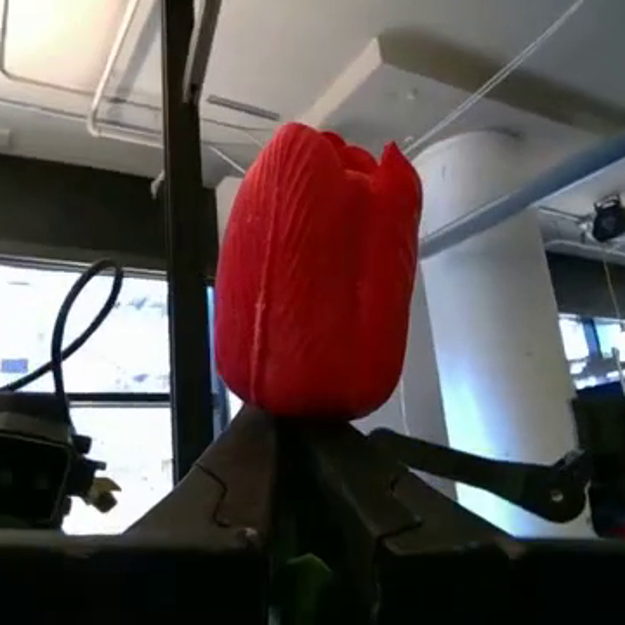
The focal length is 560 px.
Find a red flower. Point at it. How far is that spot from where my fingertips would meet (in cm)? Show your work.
Where the fingertips would meet: pixel (287, 417), depth: about 11.0 cm
Red flower: pixel (318, 254), depth: about 9.1 cm
Forward = object depth - fingertip depth = 9.1 - 11.0 = -1.9 cm
Right of the fingertips: about 0.3 cm
Down from the fingertips: about -2.9 cm
Straight-line distance = sqrt(forward^2 + right^2 + down^2) = sqrt((-1.9)^2 + 0.3^2 + (-2.9)^2) = 3.5 cm
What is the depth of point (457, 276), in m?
3.365
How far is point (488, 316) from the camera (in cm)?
320.7
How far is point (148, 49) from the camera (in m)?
2.874
